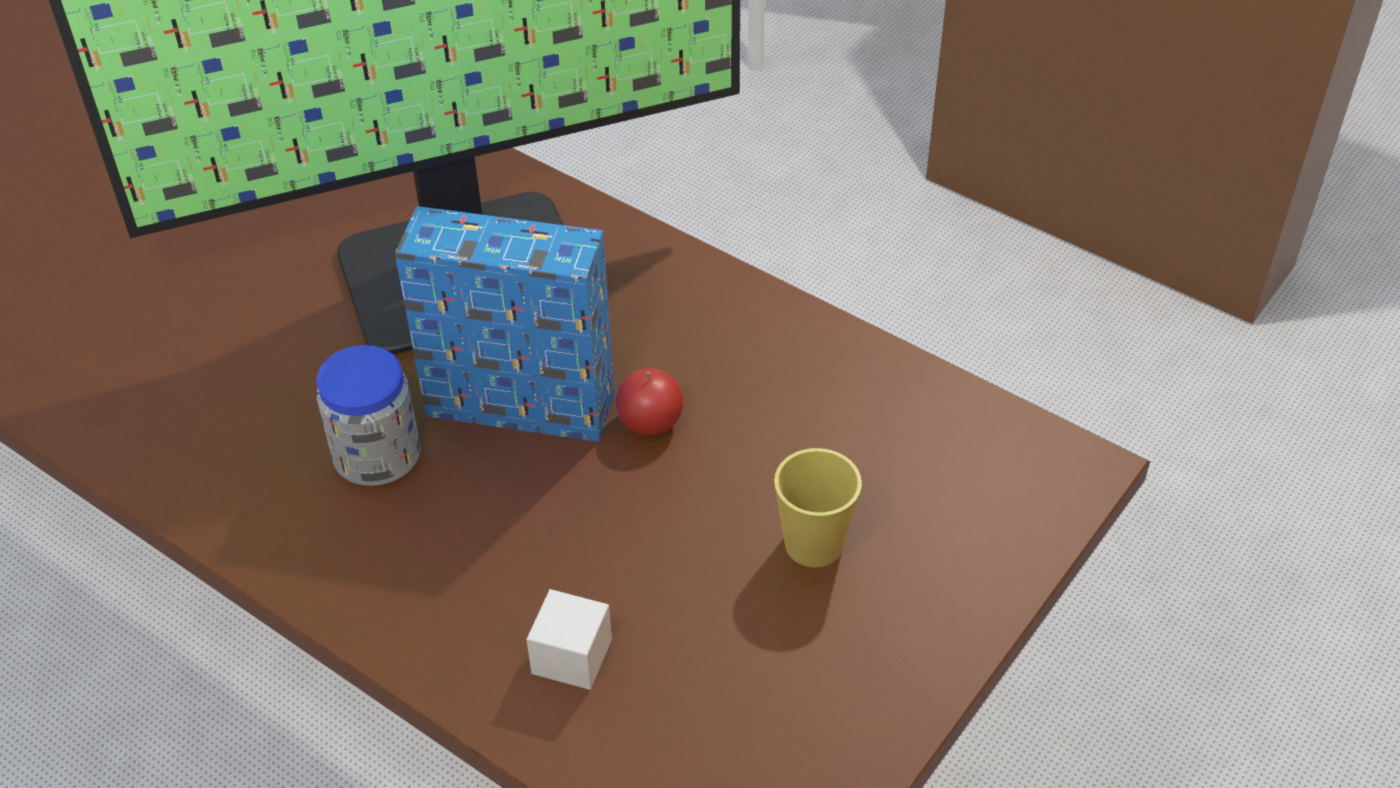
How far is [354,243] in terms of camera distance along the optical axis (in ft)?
5.600

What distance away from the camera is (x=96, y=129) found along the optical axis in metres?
1.431

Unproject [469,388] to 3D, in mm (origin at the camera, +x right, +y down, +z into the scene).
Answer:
(-202, -5, 1524)

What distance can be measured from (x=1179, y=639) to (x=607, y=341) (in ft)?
3.504

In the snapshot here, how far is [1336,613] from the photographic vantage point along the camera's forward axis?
7.424ft

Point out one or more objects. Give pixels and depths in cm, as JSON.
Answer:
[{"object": "monitor", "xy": [370, 102], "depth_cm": 150.7}, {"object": "cube", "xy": [569, 639], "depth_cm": 134.2}]

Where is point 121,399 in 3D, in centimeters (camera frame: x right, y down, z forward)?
(-52.7, 0.5, 158.4)

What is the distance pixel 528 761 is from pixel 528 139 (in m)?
0.582

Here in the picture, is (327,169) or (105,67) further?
(327,169)

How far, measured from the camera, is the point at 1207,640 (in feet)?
7.338

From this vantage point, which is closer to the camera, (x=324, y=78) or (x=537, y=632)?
(x=537, y=632)

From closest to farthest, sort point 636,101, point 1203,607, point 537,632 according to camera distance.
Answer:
1. point 537,632
2. point 636,101
3. point 1203,607

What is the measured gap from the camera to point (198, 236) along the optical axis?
1.731 m

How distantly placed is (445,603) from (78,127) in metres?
0.768

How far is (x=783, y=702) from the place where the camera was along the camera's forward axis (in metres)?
1.360

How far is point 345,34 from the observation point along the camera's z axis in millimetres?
1450

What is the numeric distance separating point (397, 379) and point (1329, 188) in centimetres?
190.1

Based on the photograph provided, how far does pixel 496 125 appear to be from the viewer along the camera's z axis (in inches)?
61.89
